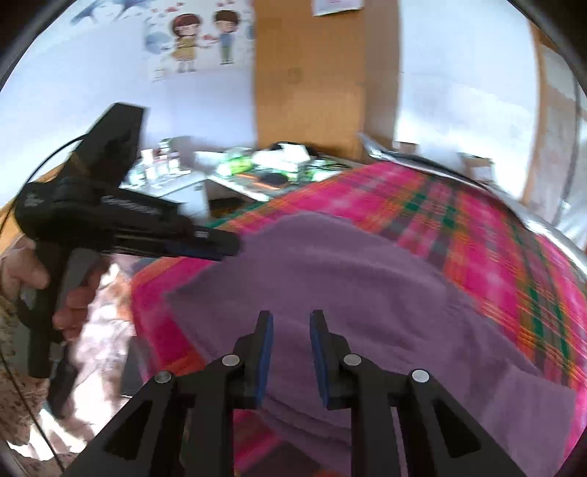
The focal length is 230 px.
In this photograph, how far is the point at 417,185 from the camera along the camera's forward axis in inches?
19.38

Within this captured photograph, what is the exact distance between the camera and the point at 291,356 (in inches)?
6.13

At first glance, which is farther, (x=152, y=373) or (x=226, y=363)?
(x=152, y=373)

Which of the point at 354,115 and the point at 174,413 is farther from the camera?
the point at 354,115

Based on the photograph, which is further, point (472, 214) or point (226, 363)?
point (472, 214)

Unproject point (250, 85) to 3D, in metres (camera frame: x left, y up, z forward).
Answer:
(0.280, 1.191, 1.211)

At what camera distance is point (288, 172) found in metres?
0.757

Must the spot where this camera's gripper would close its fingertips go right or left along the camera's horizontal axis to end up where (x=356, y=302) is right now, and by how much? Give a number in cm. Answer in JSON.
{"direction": "right", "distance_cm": 5.3}

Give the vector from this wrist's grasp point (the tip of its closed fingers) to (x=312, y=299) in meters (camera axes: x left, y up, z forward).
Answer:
(-0.017, 0.000, 0.063)

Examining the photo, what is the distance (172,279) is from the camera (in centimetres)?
24.0

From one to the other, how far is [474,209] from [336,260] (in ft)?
1.530

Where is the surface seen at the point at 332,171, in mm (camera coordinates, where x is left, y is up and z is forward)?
(-149, 308, 760)

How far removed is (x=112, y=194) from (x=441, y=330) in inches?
9.58

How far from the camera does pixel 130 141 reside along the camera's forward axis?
11.6 centimetres

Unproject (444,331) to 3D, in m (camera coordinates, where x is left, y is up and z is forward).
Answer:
(-0.122, -0.059, 0.144)

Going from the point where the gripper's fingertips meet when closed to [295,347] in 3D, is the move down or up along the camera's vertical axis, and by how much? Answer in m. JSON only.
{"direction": "down", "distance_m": 0.031}

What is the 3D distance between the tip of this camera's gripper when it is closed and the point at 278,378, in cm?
5.1

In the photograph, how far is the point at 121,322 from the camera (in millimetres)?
466

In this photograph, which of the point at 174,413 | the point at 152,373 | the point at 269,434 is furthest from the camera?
the point at 152,373

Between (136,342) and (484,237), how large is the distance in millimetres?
554

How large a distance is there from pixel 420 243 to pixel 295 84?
3.972 feet

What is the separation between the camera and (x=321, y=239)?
243 mm

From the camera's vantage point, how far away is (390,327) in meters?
0.157

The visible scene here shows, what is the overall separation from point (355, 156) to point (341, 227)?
3.140 ft

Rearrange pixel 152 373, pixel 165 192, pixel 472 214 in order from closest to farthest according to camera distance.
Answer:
pixel 152 373 < pixel 472 214 < pixel 165 192

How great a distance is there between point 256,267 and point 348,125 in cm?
104.1

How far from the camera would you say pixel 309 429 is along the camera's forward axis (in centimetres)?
11.6
